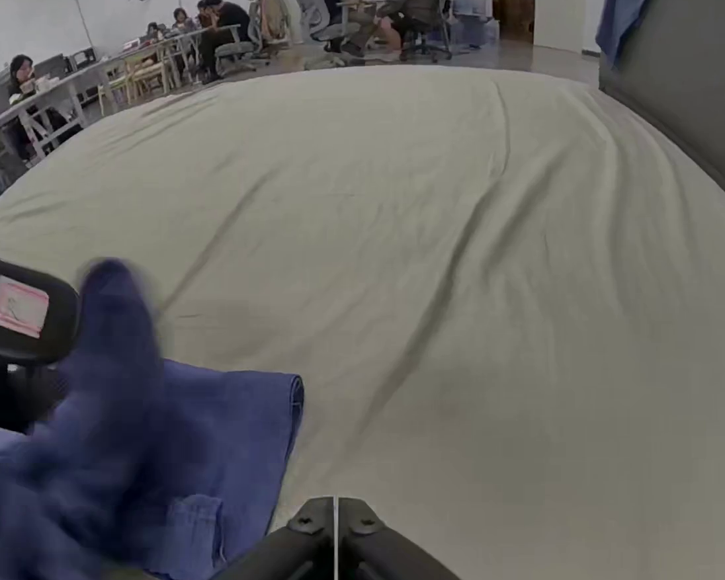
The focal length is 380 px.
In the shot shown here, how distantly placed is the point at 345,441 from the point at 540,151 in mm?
556

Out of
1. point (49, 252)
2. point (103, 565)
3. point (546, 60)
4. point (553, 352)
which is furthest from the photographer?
point (546, 60)

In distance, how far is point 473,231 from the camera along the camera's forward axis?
1.312 ft

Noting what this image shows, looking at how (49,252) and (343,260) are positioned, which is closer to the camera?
(343,260)

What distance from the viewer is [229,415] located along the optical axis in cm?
25.0

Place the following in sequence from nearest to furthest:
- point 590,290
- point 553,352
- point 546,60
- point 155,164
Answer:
point 553,352
point 590,290
point 155,164
point 546,60

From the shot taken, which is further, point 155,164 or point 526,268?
point 155,164

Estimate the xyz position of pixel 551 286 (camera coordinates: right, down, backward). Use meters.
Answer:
(0.179, -0.007, -0.331)

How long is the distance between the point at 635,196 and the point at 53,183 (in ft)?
4.118

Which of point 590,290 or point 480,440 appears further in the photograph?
point 590,290

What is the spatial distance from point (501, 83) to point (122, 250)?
1.012 meters

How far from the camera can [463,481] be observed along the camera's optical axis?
0.210 meters

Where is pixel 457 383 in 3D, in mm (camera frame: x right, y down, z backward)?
(70, 67, -264)

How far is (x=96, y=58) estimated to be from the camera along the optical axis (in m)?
5.980

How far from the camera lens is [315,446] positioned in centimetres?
23.3

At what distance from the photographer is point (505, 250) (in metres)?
0.373

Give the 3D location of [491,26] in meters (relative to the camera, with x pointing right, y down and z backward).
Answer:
(1.970, -3.968, -4.603)

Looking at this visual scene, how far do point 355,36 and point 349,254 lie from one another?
13.461ft

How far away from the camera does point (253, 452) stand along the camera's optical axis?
229 millimetres

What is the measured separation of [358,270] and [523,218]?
0.688ft

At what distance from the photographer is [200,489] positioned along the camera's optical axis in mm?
209

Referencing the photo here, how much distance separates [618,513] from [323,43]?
4.503 meters

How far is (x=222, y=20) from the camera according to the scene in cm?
371.5
